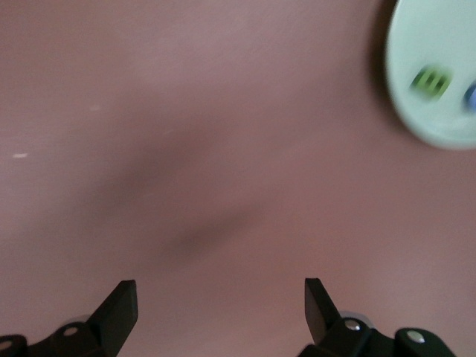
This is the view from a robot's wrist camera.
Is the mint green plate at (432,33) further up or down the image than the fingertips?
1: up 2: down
1: up

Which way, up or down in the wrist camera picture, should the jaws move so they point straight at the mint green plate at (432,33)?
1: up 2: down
1: up

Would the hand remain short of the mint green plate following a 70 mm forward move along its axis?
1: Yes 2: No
1: Yes

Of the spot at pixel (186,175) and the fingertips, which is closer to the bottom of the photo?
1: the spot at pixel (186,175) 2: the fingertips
2: the fingertips

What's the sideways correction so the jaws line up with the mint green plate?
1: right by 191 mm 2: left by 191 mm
1: right by 191 mm

